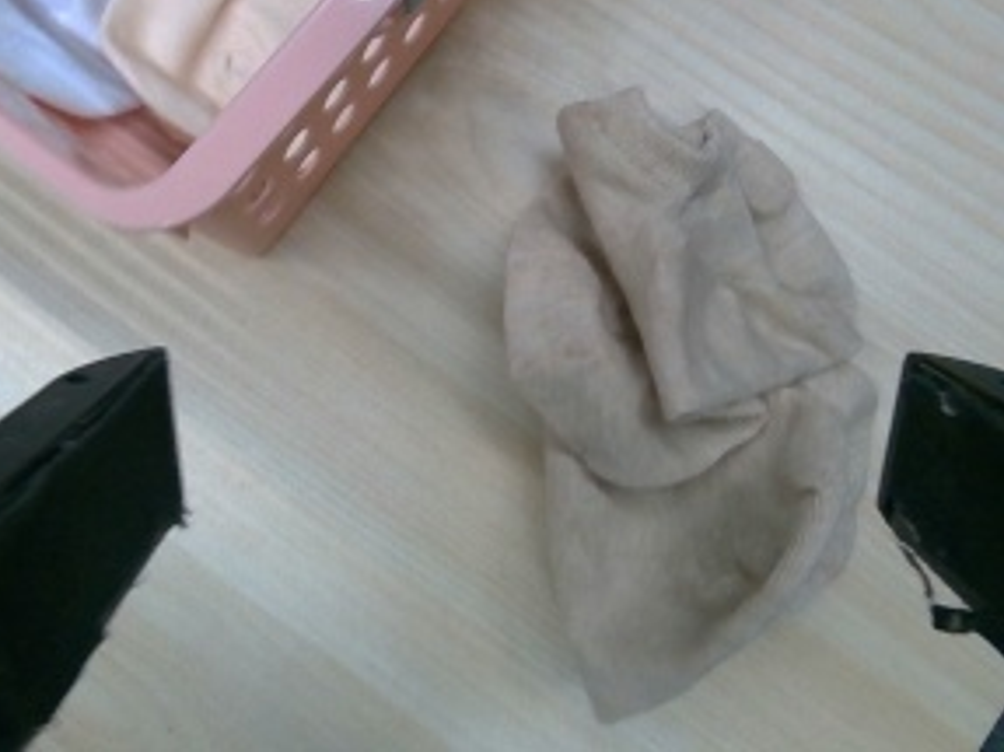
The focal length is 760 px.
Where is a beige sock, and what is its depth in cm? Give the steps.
Position in the image: (680, 288)
Edge pixels: (635, 94), (744, 642)
Apparent size = sqrt((744 - 635)^2 + (642 - 94)^2) = 559 px
Physical size ≈ 14.4 cm
Distance from the camera = focal length * physical size / apparent size = 760 * 14.4 / 559 = 19.6 cm
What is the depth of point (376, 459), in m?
0.211
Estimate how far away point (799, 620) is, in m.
0.206
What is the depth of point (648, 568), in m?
0.198
